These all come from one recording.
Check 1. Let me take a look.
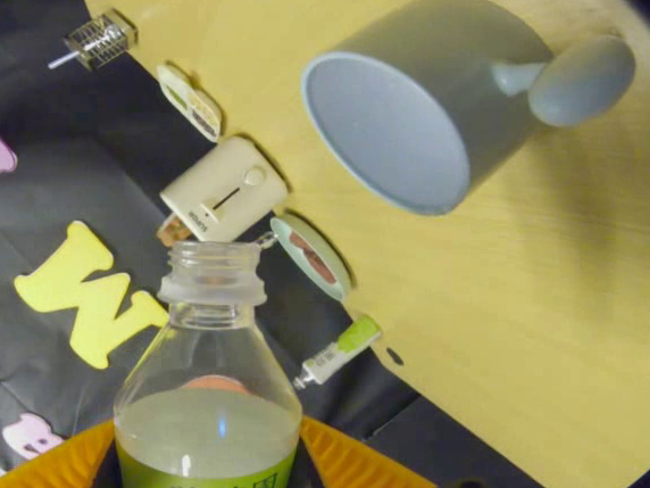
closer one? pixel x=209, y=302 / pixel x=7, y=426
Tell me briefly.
Pixel x=209, y=302, by the look of it.

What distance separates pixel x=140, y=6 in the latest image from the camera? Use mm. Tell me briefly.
394 mm from the camera.

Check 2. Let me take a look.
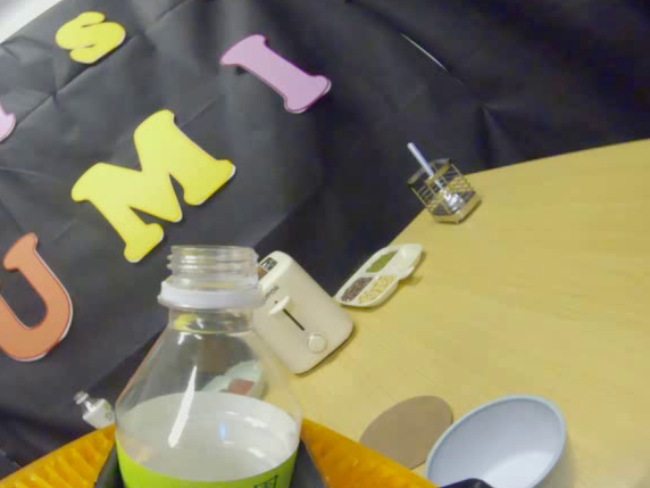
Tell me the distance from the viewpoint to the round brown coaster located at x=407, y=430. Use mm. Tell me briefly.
285 mm.

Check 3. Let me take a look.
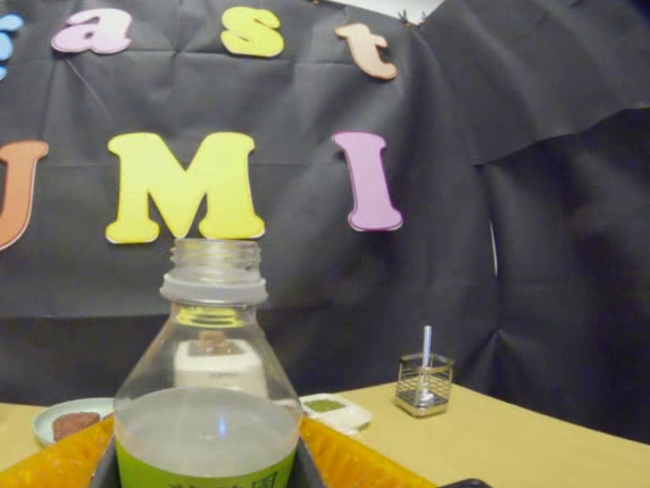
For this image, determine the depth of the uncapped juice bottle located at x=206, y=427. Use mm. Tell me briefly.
Around 83 mm.

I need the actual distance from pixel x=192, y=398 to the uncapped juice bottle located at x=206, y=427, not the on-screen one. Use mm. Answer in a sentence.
That's roughly 10 mm.

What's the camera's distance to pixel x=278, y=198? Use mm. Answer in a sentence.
I'd estimate 809 mm.

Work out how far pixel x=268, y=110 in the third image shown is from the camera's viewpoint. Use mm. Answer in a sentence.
I'd say 864 mm.

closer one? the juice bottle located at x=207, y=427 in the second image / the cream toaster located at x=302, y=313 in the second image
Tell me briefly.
The juice bottle, I think.

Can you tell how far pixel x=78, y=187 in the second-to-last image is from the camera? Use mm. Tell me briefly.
Estimated at 734 mm.

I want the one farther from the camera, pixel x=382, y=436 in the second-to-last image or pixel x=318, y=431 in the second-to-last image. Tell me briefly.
Looks like pixel x=382, y=436 in the second-to-last image.

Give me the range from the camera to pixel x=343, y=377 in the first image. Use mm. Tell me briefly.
Around 961 mm.

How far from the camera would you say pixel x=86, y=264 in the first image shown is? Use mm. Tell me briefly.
Approximately 717 mm.

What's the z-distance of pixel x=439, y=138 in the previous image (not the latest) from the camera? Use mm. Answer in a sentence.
Pixel x=439, y=138 in the previous image (not the latest) sits about 930 mm away.

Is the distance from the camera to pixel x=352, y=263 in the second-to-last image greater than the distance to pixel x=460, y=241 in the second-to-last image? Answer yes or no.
yes

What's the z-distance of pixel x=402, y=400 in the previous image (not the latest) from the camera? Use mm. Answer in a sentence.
It's 335 mm away.

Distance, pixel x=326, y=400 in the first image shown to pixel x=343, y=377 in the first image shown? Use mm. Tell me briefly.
Just about 95 mm.

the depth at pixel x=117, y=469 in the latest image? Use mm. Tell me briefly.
Around 84 mm.

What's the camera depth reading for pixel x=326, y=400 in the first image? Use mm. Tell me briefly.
955 mm, roughly.

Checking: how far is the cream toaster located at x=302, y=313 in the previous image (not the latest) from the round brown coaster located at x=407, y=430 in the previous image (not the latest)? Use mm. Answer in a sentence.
It comes to 268 mm.

